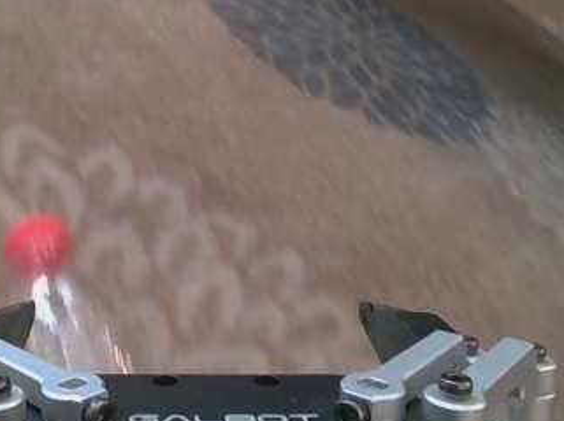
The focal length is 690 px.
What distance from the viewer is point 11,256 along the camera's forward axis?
13.92 inches

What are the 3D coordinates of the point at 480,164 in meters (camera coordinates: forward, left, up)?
(0.702, -0.189, 0.046)

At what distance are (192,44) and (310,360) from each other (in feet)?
1.100

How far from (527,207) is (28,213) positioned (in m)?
0.473

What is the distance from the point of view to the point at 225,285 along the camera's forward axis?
1.369 ft

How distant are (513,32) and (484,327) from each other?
73.8 cm

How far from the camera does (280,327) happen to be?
41.4 cm

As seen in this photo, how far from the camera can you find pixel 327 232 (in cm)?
50.5

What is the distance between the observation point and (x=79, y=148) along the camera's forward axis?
0.445m

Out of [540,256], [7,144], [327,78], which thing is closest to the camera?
[7,144]

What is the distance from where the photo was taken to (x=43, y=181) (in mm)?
406

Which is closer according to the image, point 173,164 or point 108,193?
point 108,193

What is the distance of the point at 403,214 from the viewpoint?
568mm

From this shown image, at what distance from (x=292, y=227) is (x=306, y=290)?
58 millimetres

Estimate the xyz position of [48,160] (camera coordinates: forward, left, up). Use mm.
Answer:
(421, 149, 31)

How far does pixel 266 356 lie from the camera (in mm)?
392

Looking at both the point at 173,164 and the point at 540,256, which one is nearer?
the point at 173,164

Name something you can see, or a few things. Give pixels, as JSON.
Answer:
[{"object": "clear plastic bottle", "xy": [55, 304]}]
